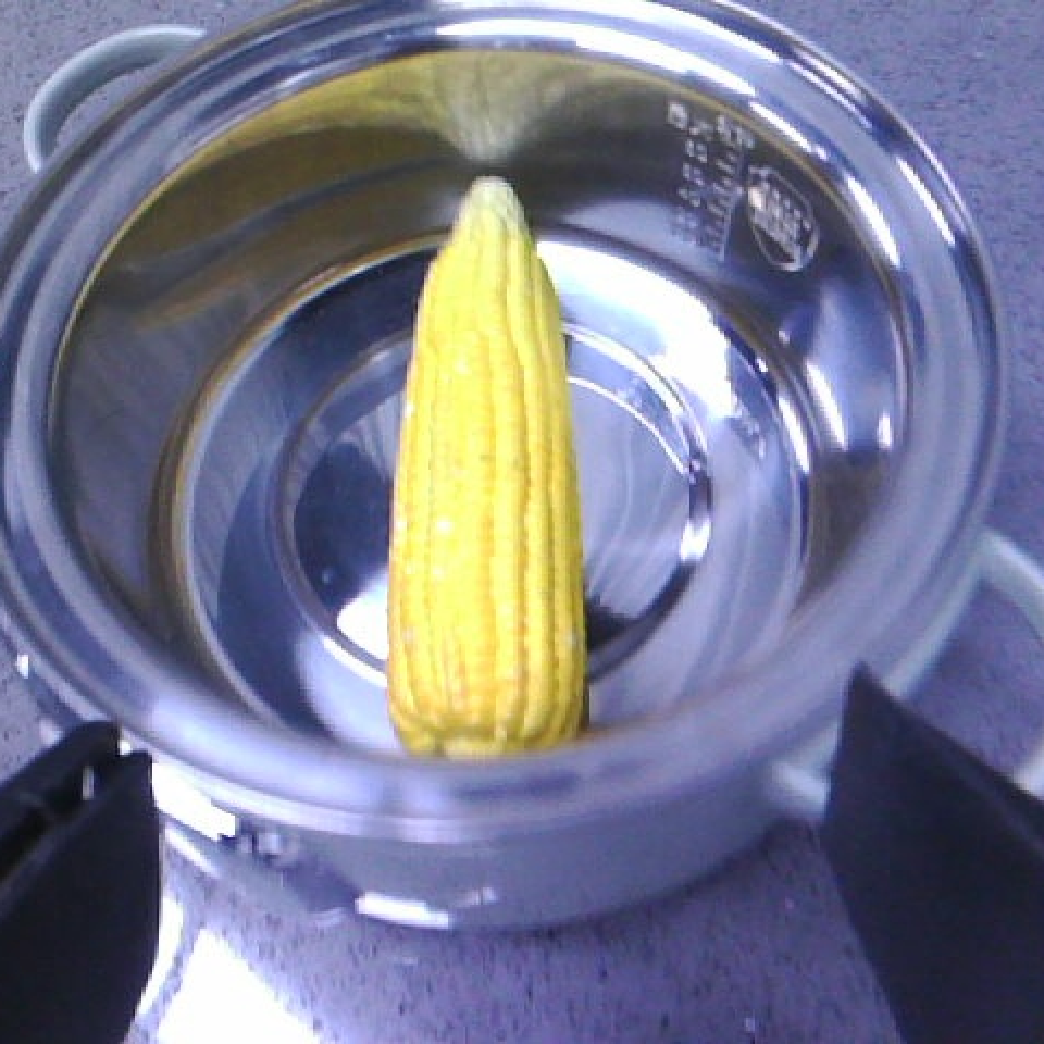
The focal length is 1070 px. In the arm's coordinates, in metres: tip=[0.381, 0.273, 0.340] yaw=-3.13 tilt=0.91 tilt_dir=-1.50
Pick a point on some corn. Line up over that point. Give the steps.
Corn: pixel (488, 653)
Spot straight below the gripper: (558, 1011)
Gap right in the picture ≈ -0.009 m
Gap up in the picture ≈ 0.065 m
Picture right, in the arm's axes = (cos(yaw), sin(yaw)) = (cos(-3.13), sin(-3.13)) = (-1.000, -0.012)
Picture up, in the arm's axes = (-sin(yaw), cos(yaw)) = (0.012, -1.000)
Move = gap right × picture right + gap up × picture up = -0.009 × (-1.000, -0.012) + 0.065 × (0.012, -1.000) = (0.010, -0.065) m
Goal = tip + move = (0.381, 0.273) + (0.010, -0.065) = (0.391, 0.208) m
Distance to move = √(0.010² + (-0.065)²) = 0.066 m
Lined up already (within 0.02 m)? 0.066 ≥ 0.02, so no
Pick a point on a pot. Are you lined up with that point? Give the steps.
Pot: pixel (183, 346)
Spot straight below the gripper: (558, 1011)
Gap right in the picture ≈ -0.094 m
Gap up in the picture ≈ 0.163 m
Picture right, in the arm's axes = (cos(yaw), sin(yaw)) = (cos(-3.13), sin(-3.13)) = (-1.000, -0.012)
Picture up, in the arm's axes = (-sin(yaw), cos(yaw)) = (0.012, -1.000)
Move = gap right × picture right + gap up × picture up = -0.094 × (-1.000, -0.012) + 0.163 × (0.012, -1.000) = (0.096, -0.162) m
Goal = tip + move = (0.381, 0.273) + (0.096, -0.162) = (0.477, 0.111) m
Distance to move = √(0.096² + (-0.162)²) = 0.188 m
Lined up (within 0.02 m)? 0.188 ≥ 0.02, so no
